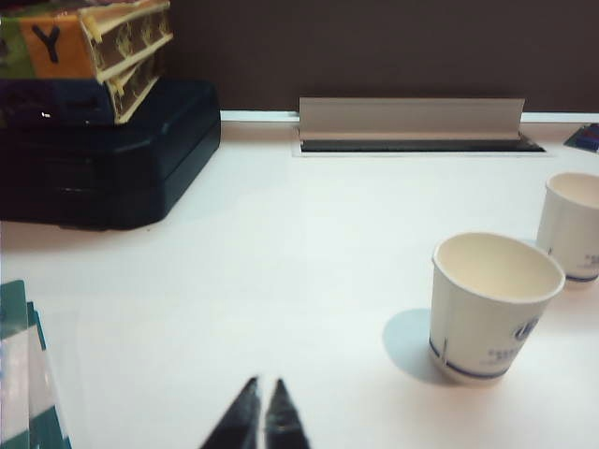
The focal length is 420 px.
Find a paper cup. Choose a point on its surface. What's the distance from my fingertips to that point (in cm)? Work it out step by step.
Where the fingertips would meet: at (265, 395), depth ≈ 9.5 cm
Paper cup: at (496, 282), depth ≈ 30.0 cm
Forward = object depth - fingertip depth = 30.0 - 9.5 = 20.5 cm
Right of the fingertips ≈ 14.2 cm
Down from the fingertips ≈ 0.2 cm
Distance = √(forward² + right² + down²) = √(20.5² + 14.2² + 0.2²) = 24.9 cm
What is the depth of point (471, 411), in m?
0.271
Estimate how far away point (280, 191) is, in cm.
52.3
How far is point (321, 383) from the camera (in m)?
0.287
